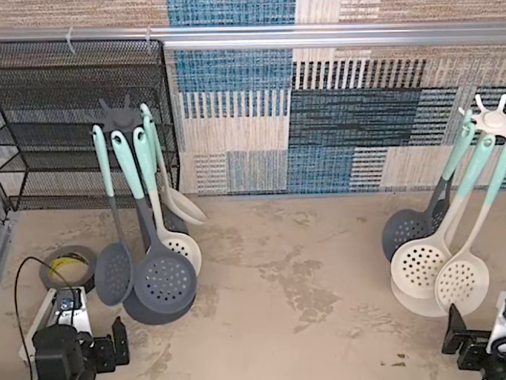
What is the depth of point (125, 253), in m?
0.886
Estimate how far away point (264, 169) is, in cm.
121.6
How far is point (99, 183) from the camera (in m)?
0.793
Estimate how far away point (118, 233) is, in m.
0.881
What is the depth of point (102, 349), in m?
0.859
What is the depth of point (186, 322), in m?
1.038
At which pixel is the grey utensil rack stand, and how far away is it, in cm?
(122, 119), 76.2 cm
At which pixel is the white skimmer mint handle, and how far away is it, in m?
(185, 207), 1.065 m
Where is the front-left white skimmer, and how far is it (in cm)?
(180, 249), 95.5 cm
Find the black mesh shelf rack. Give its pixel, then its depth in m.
(34, 103), 1.082 m
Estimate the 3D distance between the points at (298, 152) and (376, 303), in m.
0.358
